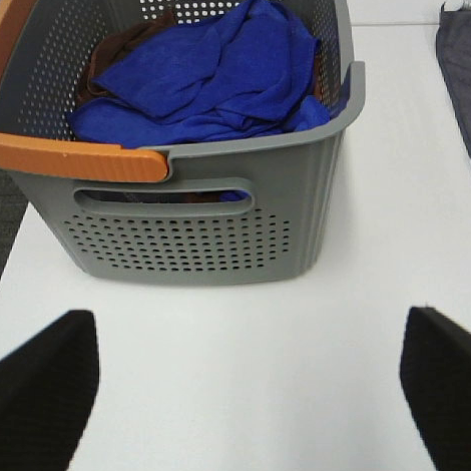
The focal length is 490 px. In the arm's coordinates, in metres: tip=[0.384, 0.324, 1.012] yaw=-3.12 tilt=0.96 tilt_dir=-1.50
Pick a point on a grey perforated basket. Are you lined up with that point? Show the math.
Grey perforated basket: at (266, 236)
Going straight down, the gripper lands: below the picture
Offset right in the picture ≈ 0.004 m
Offset up in the picture ≈ 0.154 m
Picture right, in the arm's axes = (cos(yaw), sin(yaw)) = (cos(-3.12), sin(-3.12)) = (-1.000, -0.022)
Picture up, in the arm's axes = (-sin(yaw), cos(yaw)) = (0.022, -1.000)
Move = offset right × picture right + offset up × picture up = 0.004 × (-1.000, -0.022) + 0.154 × (0.022, -1.000) = (-0.001, -0.154) m
Target = tip + move = (0.384, 0.324) + (-0.001, -0.154) = (0.383, 0.170) m
Length of the move = √((-0.001)² + (-0.154)²) = 0.154 m
Lined up (within 0.02 m)? 0.154 ≥ 0.02, so no
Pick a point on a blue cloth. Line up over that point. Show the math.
Blue cloth: at (229, 75)
Going straight down, the gripper lands: below the picture
Offset right in the picture ≈ -0.030 m
Offset up in the picture ≈ 0.365 m
Picture right, in the arm's axes = (cos(yaw), sin(yaw)) = (cos(-3.12), sin(-3.12)) = (-1.000, -0.022)
Picture up, in the arm's axes = (-sin(yaw), cos(yaw)) = (0.022, -1.000)
Move = offset right × picture right + offset up × picture up = -0.030 × (-1.000, -0.022) + 0.365 × (0.022, -1.000) = (0.038, -0.364) m
Target = tip + move = (0.384, 0.324) + (0.038, -0.364) = (0.422, -0.040) m
Length of the move = √(0.038² + (-0.364)²) = 0.366 m
Lined up to begin with (within 0.02 m)? 0.366 ≥ 0.02, so no
